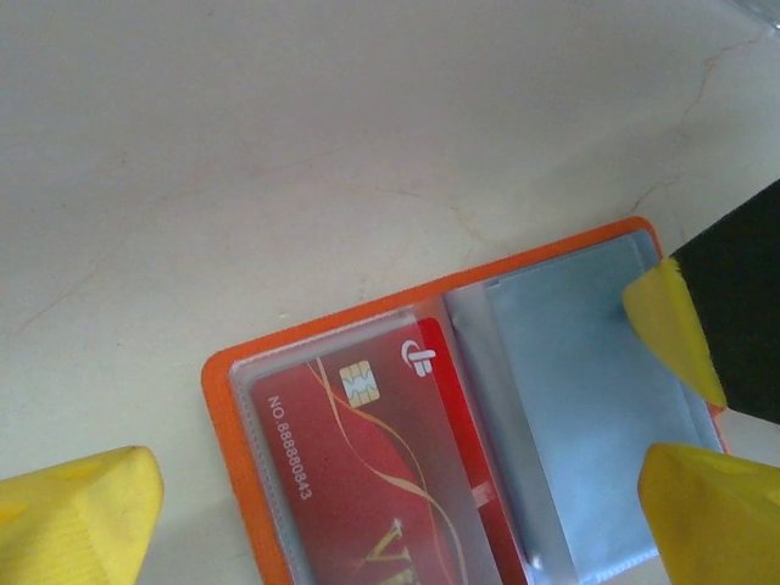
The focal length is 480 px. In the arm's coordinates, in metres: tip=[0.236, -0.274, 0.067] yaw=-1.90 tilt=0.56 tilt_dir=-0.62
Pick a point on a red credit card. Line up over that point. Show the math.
Red credit card: at (356, 423)
Spot straight below the gripper: (376, 434)
Gap right in the image ≈ -0.005 m
Gap up in the image ≈ 0.003 m
Image right, in the arm's axes = (cos(yaw), sin(yaw)) = (cos(-1.90), sin(-1.90)) = (-0.323, -0.946)
Image up, in the arm's axes = (-sin(yaw), cos(yaw)) = (0.946, -0.323)
Move = gap right × image right + gap up × image up = -0.005 × (-0.323, -0.946) + 0.003 × (0.946, -0.323) = (0.004, 0.004) m
New position = tip + move = (0.236, -0.274) + (0.004, 0.004) = (0.240, -0.270) m
Length of the move = √(0.004² + 0.004²) = 0.006 m
Already lined up (within 0.02 m)? 0.006 < 0.02, so yes
